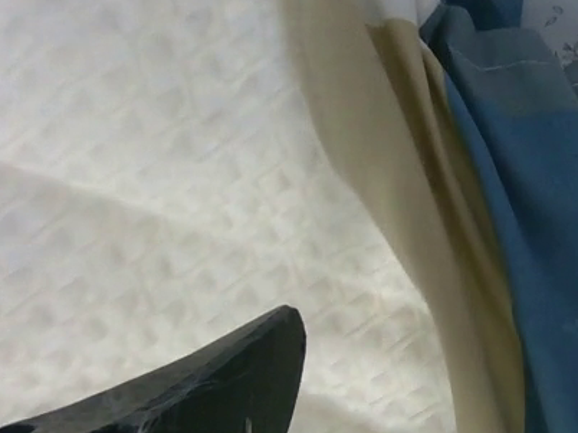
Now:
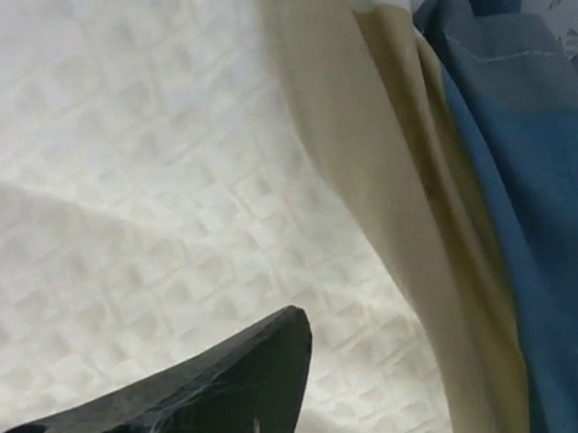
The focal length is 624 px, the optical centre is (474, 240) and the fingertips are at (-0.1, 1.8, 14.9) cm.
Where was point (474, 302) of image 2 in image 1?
[475, 289]
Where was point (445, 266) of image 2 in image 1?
[449, 255]
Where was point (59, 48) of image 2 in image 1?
[108, 58]
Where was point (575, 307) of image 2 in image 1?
[563, 289]
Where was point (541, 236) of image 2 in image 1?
[534, 225]
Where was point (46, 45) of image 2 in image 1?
[97, 56]
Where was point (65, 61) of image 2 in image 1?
[112, 69]
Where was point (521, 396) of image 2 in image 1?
[517, 373]
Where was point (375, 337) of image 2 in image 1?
[384, 325]
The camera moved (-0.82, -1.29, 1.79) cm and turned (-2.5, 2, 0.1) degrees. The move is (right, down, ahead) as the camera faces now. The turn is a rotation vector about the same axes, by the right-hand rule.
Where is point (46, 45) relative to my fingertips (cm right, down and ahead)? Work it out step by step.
Match in image 1: (97, 56)
Lens distortion: small
Corrected for the turn = (97, 56) rotated by (2.5, -2, -0.1) degrees = (61, 22)
Disparity in y = 22 - 45 = -23 px
Pixels from centre = 22 - 240 = -218 px
Depth = (focal length * move down - pixels from centre * move ahead) / disparity = (624 * (-1.29) - (-218) * 1.79) / (-23) = (-804.96 - (-390.22)) / (-23) = -414.74 / (-23) = 18.0 cm
Right of the camera: about -12.5 cm
Down from the camera: about -5.7 cm
From the fingertips = (right, down, depth) - fingertips = (-12.5, -5.7, 18.0) - (-0.1, 1.8, 14.9) = (-12.4, -7.5, 3.1) cm
If I closed now, would that point be between the fingertips? no
